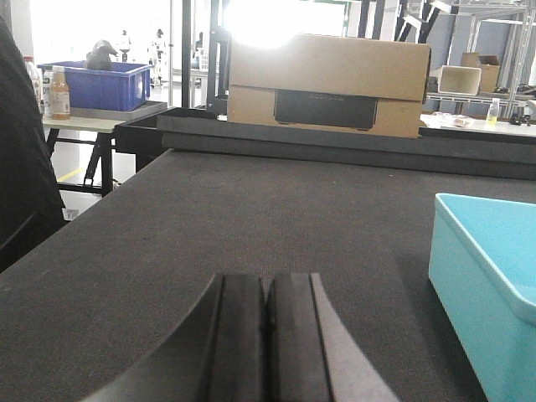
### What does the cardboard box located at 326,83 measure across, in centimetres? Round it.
22 centimetres

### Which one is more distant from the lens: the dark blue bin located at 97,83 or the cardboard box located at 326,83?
The dark blue bin

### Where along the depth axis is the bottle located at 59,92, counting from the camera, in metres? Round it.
1.66 metres

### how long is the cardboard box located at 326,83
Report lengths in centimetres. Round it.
48 centimetres

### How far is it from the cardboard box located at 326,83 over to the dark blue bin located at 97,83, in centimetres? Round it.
116 centimetres

